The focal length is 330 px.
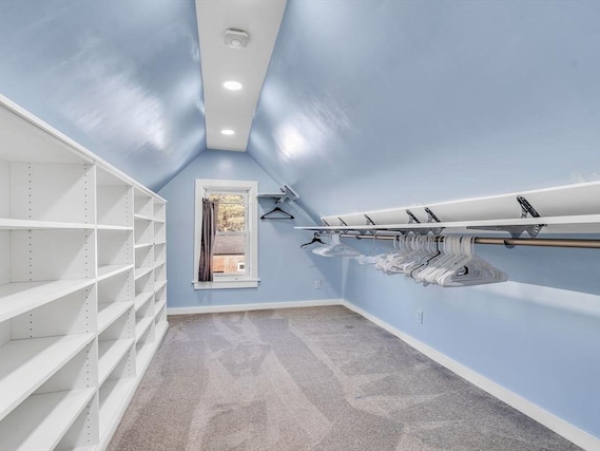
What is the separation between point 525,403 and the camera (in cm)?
221

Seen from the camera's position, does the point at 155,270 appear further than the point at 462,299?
Yes

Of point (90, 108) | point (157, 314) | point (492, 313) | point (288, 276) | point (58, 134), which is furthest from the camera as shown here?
point (288, 276)

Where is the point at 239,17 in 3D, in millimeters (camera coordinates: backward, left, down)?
(-1844, 335, -1159)

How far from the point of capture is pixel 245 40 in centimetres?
204

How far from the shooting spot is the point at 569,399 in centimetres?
195

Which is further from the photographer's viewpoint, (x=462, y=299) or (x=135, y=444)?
(x=462, y=299)

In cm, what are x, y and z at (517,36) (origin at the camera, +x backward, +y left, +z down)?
(-109, -72, -63)

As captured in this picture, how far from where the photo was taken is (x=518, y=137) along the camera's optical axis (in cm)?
140

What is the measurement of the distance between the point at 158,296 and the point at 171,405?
1.88 metres

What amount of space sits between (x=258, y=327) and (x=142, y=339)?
1.40m

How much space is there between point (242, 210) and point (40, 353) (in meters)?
3.89

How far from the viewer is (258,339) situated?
12.4 feet

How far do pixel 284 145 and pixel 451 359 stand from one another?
8.58 ft

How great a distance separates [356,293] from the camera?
4977 mm

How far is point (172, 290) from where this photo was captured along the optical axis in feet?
16.0

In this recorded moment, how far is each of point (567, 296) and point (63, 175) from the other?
2.91m

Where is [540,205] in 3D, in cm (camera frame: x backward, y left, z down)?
(-150, -110, -9)

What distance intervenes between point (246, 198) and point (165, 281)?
1804mm

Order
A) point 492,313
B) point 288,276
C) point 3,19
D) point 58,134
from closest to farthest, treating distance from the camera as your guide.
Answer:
1. point 3,19
2. point 58,134
3. point 492,313
4. point 288,276

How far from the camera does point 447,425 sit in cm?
210

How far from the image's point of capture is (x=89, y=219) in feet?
5.64
